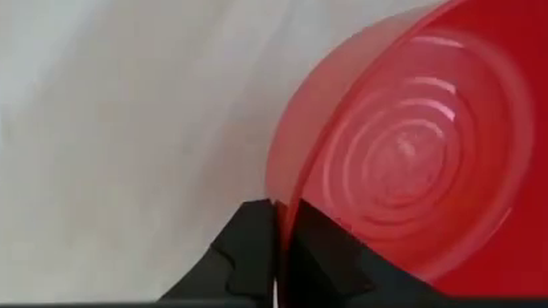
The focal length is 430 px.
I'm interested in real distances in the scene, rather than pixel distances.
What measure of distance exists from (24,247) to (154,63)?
92 mm

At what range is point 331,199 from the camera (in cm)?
14.4

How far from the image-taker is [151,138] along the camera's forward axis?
0.578ft

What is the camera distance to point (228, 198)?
0.185 meters

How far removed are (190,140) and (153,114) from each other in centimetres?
1.9

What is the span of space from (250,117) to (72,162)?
77mm

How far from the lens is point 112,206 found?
173 mm

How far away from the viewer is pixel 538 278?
15.6 cm

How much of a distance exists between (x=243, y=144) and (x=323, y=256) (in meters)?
0.117

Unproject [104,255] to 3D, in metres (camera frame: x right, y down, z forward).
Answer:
(-0.070, 0.042, 0.173)

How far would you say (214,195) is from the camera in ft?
0.601

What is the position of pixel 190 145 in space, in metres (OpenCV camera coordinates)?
(-0.036, -0.004, 0.180)

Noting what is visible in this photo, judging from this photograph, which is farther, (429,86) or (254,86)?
(254,86)

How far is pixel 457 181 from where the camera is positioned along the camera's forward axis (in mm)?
156

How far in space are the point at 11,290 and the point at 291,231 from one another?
14.0 cm

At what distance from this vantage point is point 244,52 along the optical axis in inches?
7.28

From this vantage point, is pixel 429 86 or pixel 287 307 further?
pixel 429 86

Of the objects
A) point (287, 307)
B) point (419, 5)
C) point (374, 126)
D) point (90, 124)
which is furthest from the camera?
point (419, 5)

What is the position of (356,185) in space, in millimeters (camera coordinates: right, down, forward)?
(27, 10, 146)

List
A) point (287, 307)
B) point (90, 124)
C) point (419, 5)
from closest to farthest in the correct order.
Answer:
point (287, 307) < point (90, 124) < point (419, 5)

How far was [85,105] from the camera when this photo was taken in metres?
0.169

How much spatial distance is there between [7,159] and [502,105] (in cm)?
18.4

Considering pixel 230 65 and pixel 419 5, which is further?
pixel 419 5
